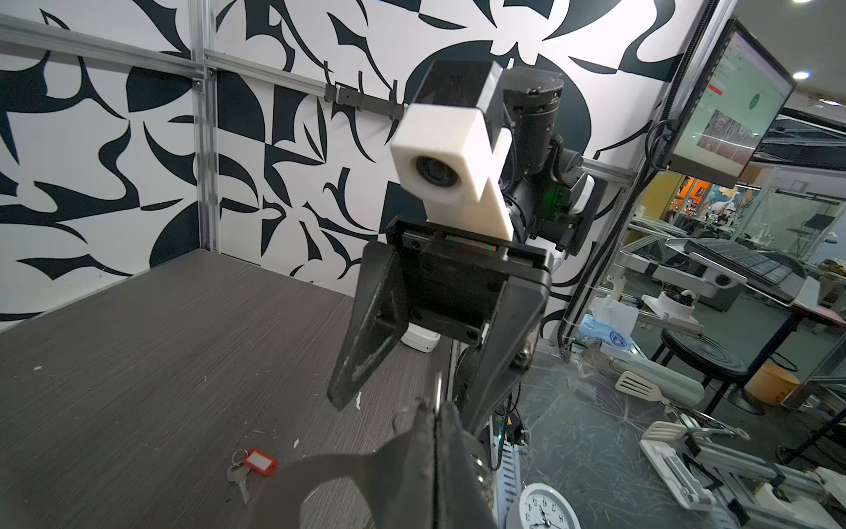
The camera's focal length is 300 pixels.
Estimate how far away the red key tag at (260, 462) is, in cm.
40.6
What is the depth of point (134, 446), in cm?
37.5
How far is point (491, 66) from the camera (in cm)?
11.1
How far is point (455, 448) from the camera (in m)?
0.073
